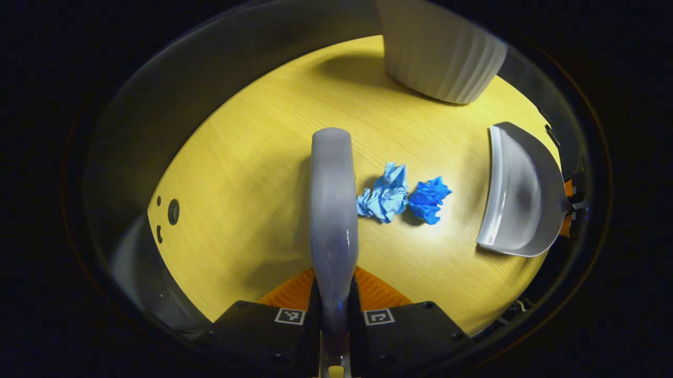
| the point at (447, 228)-to-point at (205, 137) depth gap | 9.8 cm |
| the point at (276, 298)-to-point at (201, 249) depth gap | 10.7 cm |
| the point at (365, 317)-to-point at (288, 147) depth gap | 15.0 cm |
| the point at (451, 115) depth from viewpoint | 19.4 cm |
| spatial distance the point at (447, 228) to the point at (201, 249) | 34.7 cm |
